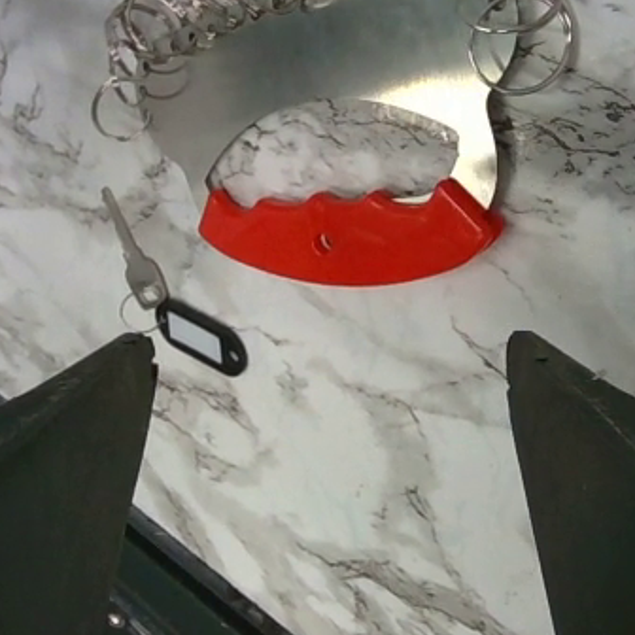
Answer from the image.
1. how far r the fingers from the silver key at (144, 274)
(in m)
0.177m
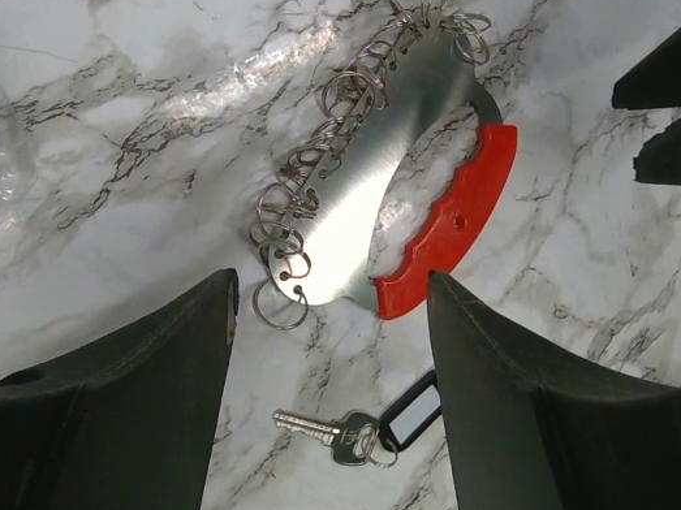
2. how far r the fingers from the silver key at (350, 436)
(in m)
0.115m
